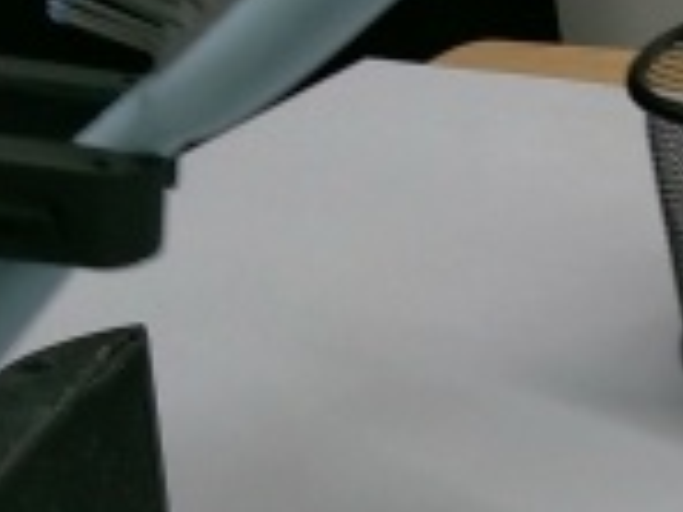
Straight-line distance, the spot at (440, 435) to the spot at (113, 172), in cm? 15.9 cm
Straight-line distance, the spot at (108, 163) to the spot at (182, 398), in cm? 19.8 cm
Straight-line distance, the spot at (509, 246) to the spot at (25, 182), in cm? 24.9 cm
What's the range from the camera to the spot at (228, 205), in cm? 53.2 cm
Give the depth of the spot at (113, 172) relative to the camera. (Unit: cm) 19.4 cm
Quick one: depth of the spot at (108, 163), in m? 0.197 m
